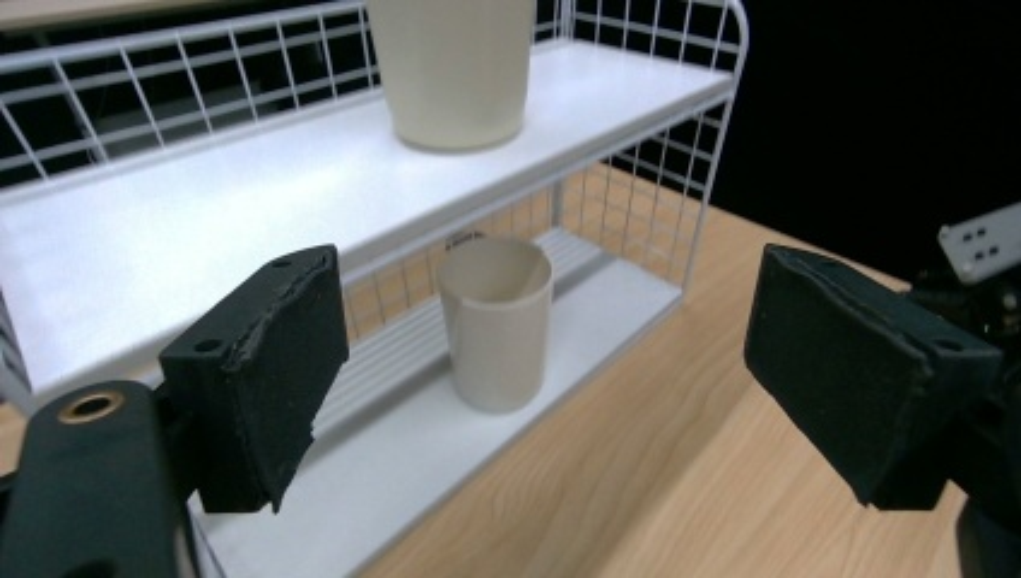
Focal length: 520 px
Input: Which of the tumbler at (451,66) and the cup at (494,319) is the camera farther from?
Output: cup
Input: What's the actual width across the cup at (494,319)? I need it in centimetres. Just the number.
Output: 6.2
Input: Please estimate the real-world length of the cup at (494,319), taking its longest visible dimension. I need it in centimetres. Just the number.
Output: 11.8
